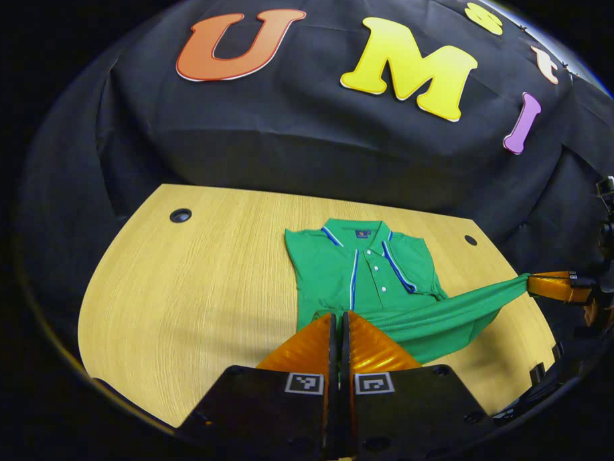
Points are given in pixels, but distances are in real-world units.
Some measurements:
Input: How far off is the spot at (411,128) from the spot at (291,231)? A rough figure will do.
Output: about 0.40 m
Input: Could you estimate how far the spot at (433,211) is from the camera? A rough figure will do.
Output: about 0.61 m
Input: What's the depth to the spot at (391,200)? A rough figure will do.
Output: about 0.58 m
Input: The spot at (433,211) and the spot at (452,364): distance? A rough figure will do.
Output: about 0.54 m
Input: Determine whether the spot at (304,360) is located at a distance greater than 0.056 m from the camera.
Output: yes
